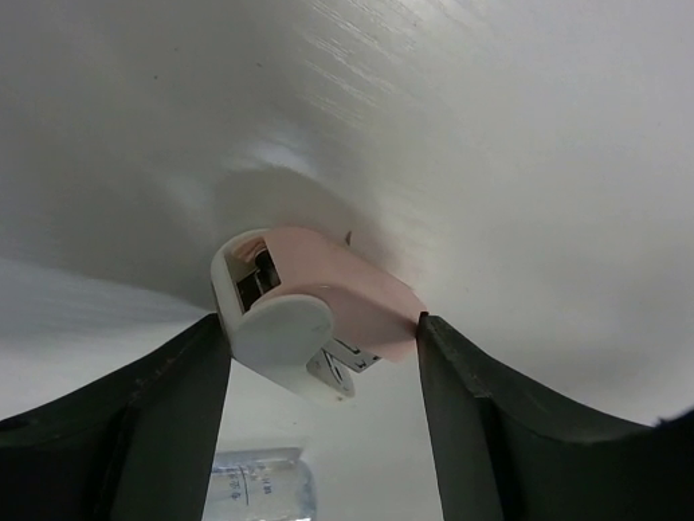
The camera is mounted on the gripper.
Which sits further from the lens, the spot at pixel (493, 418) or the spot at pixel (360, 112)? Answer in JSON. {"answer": "spot at pixel (360, 112)"}
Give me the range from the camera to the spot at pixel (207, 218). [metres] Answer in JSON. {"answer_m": 0.128}
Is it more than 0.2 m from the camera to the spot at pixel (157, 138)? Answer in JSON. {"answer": false}
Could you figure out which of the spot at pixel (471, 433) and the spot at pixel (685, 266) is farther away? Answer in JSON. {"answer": "spot at pixel (685, 266)"}
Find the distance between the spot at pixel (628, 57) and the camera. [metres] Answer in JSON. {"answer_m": 0.129}
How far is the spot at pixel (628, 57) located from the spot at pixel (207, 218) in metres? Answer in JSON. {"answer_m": 0.112}
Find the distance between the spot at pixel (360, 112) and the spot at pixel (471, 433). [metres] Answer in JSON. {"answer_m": 0.073}
